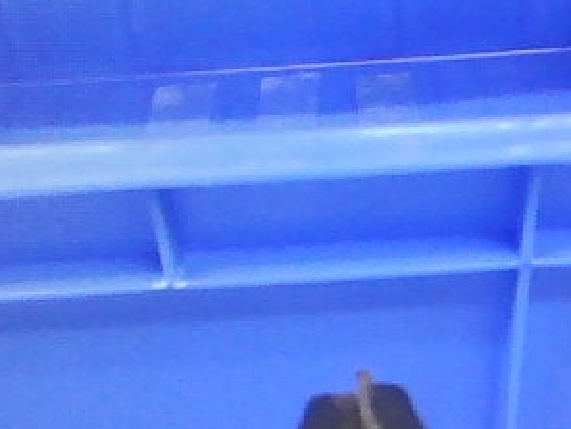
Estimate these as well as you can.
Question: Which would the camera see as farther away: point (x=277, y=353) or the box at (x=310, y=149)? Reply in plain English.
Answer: Between point (x=277, y=353) and the box at (x=310, y=149), the greater distance from the camera belongs to point (x=277, y=353).

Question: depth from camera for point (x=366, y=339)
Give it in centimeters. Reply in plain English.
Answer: The distance between the lens and point (x=366, y=339) is 19.4 centimeters.

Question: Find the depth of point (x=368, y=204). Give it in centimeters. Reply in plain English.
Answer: The distance between the camera and point (x=368, y=204) comes out to 17.1 centimeters.

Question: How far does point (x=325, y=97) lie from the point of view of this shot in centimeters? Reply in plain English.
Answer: Point (x=325, y=97) has a depth from the camera of 46.4 centimeters.

